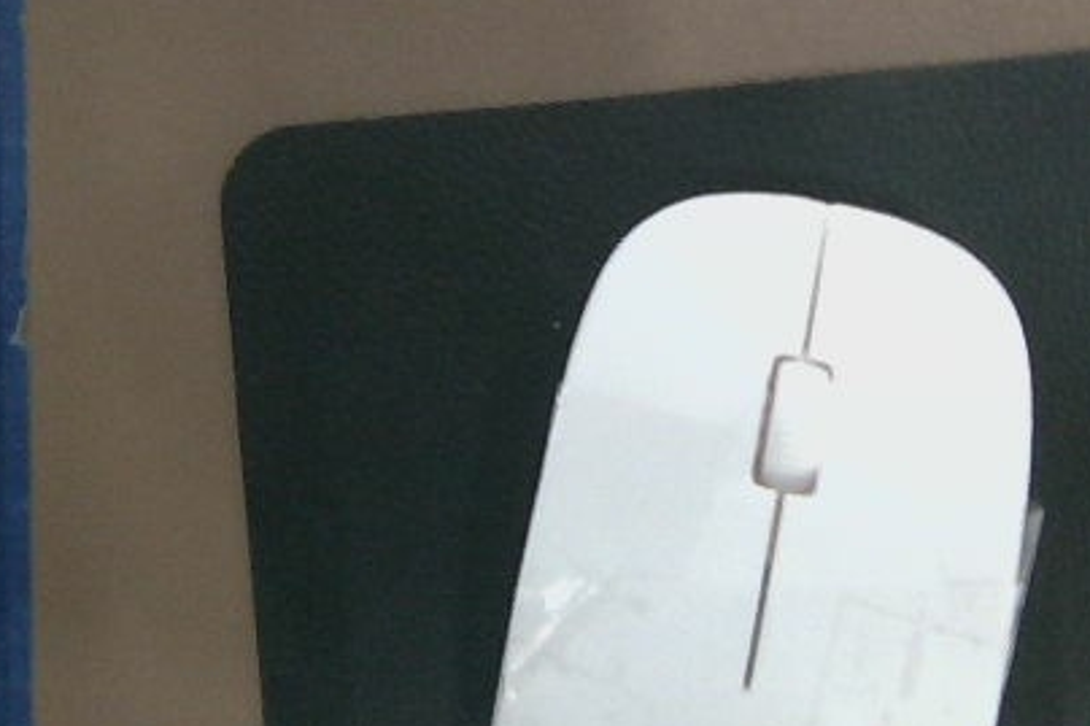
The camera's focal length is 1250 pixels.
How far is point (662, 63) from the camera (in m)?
0.171
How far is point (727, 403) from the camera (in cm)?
14.9
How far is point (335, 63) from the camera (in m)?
0.176
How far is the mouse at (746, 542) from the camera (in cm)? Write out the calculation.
True span ≈ 5.7 cm
Edges: (536, 504), (1022, 592)
Span in the image = √((1022 − 536)² + (592 − 504)²) = 494 px
Depth = focal length × true span / span in the image = 1250 × 5.7 / 494 = 14.4 cm
